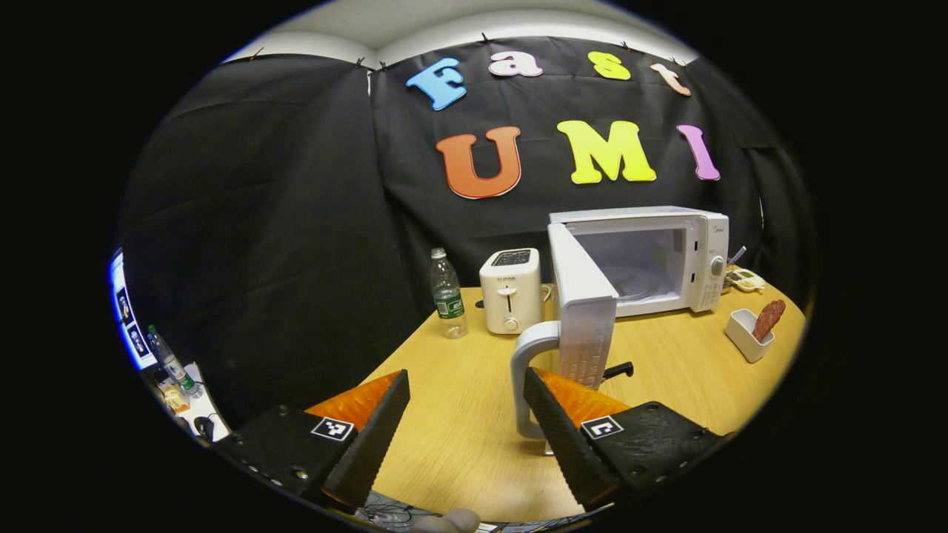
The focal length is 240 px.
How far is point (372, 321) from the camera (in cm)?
78.1
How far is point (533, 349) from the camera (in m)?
0.14
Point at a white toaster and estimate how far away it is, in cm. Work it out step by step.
Pixel: (512, 267)
Edge pixels: (483, 293), (540, 289)
Size in the image = sqrt((540 - 483)^2 + (293 - 289)^2) = 57 px
Actual size ≈ 11.4 cm
Distance from the camera = focal length * actual size / size in the image = 240 * 11.4 / 57 = 48.0 cm
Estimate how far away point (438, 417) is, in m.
0.28
